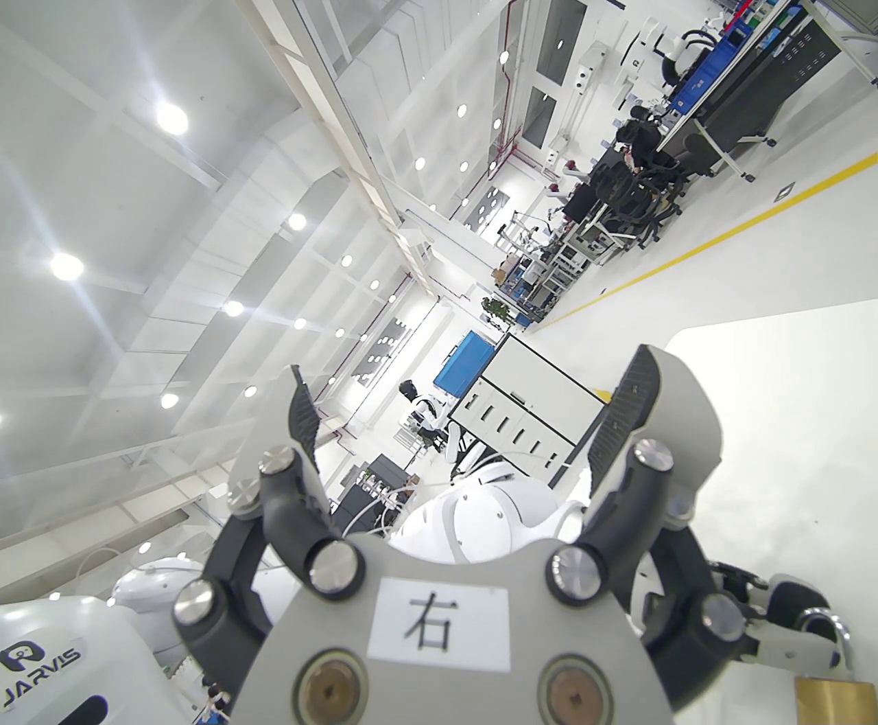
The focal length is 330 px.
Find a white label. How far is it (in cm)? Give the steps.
Position in the image: (425, 623)
Edge pixels: (374, 618), (509, 631)
Apparent size = √((509 − 374)² + (631 − 618)²) = 136 px
Physical size ≈ 2.4 cm
Depth = focal length × physical size ÷ apparent size = 330 × 2.4 ÷ 136 = 5.8 cm
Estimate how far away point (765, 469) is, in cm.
32.8
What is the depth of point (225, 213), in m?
3.360
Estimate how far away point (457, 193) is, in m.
7.352
